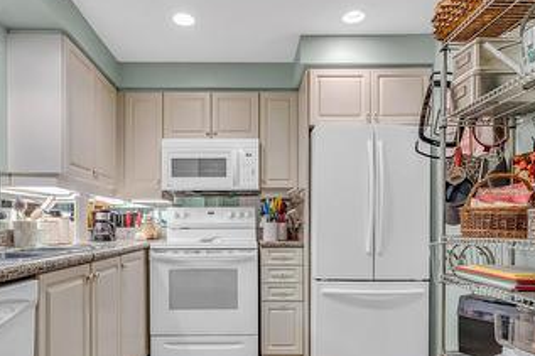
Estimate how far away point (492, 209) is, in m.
1.66
